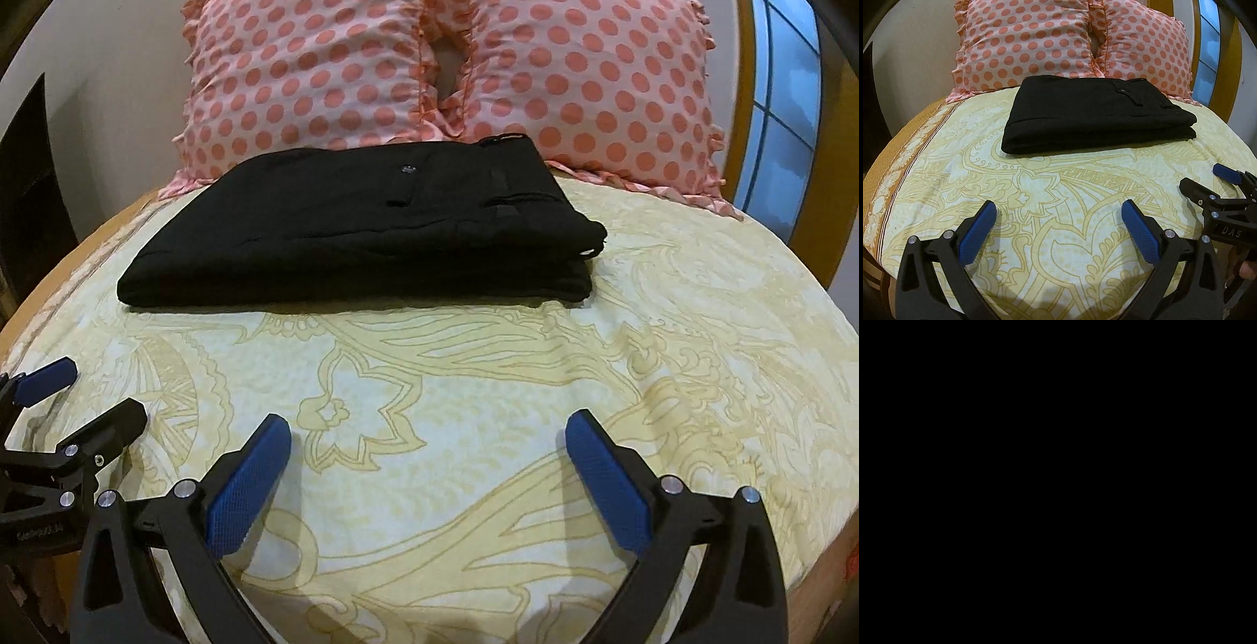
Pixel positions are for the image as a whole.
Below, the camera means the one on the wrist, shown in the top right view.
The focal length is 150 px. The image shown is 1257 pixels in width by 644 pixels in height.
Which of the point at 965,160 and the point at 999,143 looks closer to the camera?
the point at 965,160

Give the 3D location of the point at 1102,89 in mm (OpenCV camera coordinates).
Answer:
(85, -145, 269)

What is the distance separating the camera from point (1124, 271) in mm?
80

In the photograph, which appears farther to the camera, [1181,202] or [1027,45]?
[1027,45]

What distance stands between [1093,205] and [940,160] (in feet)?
0.643

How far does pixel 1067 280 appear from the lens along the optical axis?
7.9 centimetres

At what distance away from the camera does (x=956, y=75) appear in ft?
1.193

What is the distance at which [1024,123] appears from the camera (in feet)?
0.544

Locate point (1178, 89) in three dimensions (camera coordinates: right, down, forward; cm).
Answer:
(42.5, -25.9, 36.6)

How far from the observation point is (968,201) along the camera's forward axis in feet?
0.388

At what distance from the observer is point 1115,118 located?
6.70 inches

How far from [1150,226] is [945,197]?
17.3 cm

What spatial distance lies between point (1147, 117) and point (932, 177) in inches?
11.40

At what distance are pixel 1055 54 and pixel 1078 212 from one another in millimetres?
402

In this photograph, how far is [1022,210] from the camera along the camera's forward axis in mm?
121

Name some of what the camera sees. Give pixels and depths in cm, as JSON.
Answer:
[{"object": "pillows", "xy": [1023, 44], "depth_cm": 31.6}, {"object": "bedsheet", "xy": [1035, 221], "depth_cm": 11.4}]

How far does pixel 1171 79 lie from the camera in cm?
34.9

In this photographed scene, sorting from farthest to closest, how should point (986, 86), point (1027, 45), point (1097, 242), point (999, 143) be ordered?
point (986, 86) > point (1027, 45) > point (999, 143) > point (1097, 242)
